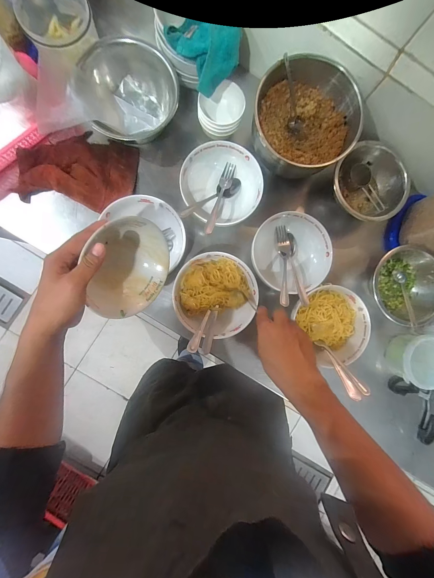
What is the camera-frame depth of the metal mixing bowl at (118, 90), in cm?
50.3
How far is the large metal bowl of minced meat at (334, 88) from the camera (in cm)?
51.0
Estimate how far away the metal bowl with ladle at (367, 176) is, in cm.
56.1
